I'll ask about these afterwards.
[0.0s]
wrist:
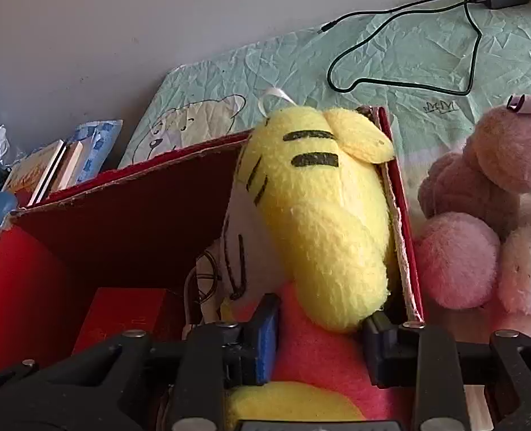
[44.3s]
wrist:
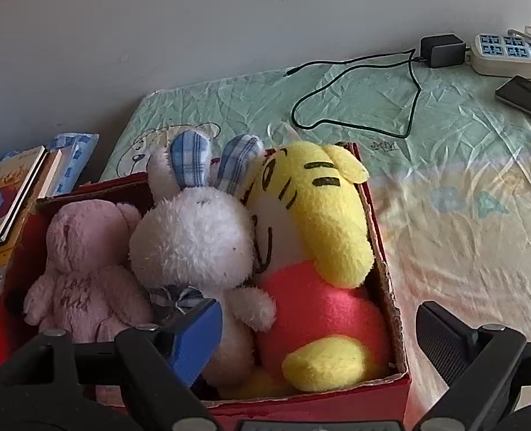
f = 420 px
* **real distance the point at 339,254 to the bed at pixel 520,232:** 26 cm
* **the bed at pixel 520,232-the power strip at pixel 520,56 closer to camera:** The bed
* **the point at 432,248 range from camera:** 38 cm
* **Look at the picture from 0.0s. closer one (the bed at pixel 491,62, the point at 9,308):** The point at 9,308
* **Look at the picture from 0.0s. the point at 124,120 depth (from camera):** 75 cm
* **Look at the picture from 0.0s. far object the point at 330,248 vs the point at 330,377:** The point at 330,248
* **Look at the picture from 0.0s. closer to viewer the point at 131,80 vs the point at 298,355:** The point at 298,355
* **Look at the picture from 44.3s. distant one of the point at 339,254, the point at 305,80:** The point at 305,80
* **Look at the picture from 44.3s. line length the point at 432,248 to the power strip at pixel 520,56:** 38 cm
